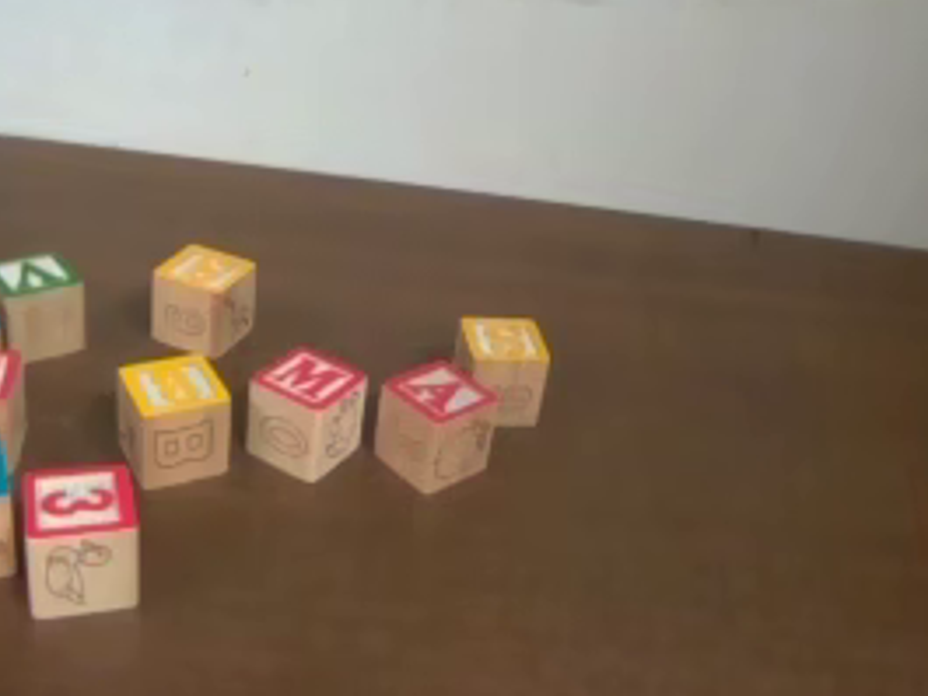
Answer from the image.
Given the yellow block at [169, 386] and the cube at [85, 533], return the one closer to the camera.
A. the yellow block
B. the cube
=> B.
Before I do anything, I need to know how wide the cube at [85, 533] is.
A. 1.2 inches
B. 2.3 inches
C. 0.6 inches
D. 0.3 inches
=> A.
